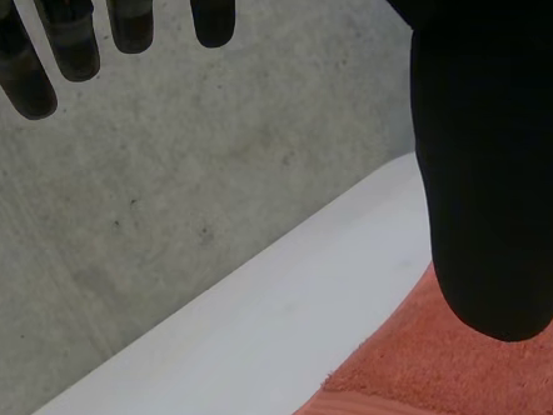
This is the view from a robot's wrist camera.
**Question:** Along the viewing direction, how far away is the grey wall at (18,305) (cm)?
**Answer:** 57.7

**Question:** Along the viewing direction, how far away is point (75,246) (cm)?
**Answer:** 62.9

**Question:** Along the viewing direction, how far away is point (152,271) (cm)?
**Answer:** 68.6

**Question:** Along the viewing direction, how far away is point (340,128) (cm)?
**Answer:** 93.8

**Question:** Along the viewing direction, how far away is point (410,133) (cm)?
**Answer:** 104.9

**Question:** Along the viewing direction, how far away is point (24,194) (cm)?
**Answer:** 60.1

